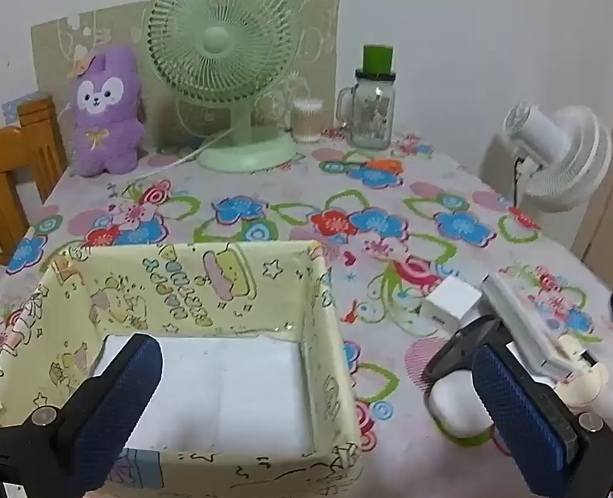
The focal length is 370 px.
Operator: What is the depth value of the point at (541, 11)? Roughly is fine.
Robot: about 67 centimeters
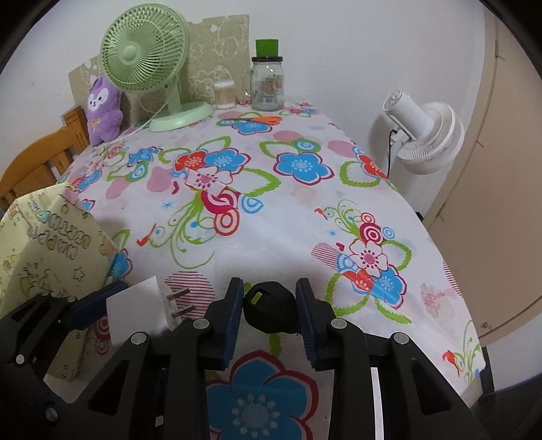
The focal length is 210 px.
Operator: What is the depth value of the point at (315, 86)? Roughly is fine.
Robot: about 52 centimeters
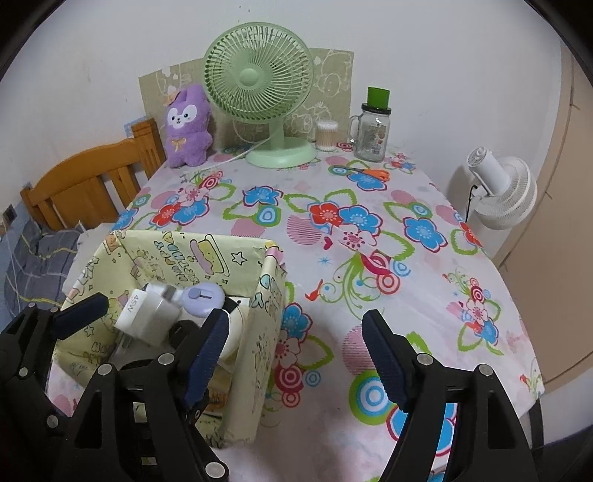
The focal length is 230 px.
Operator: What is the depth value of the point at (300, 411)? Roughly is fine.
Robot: about 17 centimeters
